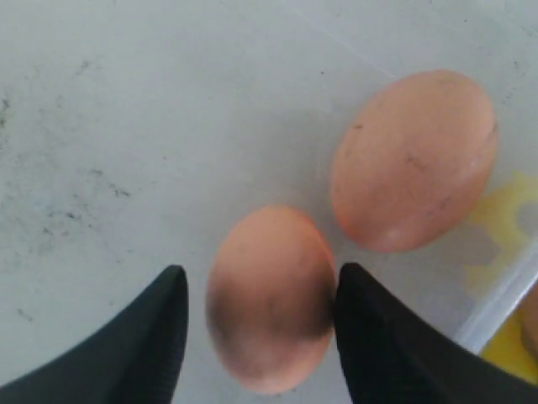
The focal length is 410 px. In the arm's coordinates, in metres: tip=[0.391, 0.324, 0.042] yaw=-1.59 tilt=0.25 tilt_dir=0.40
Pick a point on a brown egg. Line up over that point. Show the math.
Brown egg: pixel (271, 286)
Where the gripper would land: (265, 294)
Offset right in the image ≈ 0.002 m
Offset up in the image ≈ 0.005 m
Image right, in the arm's axes = (cos(yaw), sin(yaw)) = (cos(-1.59), sin(-1.59)) = (-0.019, -1.000)
Image up, in the arm's axes = (-sin(yaw), cos(yaw)) = (1.000, -0.019)
Move = offset right × image right + offset up × image up = 0.002 × (-0.019, -1.000) + 0.005 × (1.000, -0.019) = (0.005, -0.002) m
New position = tip + move = (0.391, 0.324) + (0.005, -0.002) = (0.396, 0.322) m
Length of the move = √(0.005² + (-0.002)²) = 0.005 m
Lined up before moving (within 0.02 m)? 0.005 < 0.02, so yes
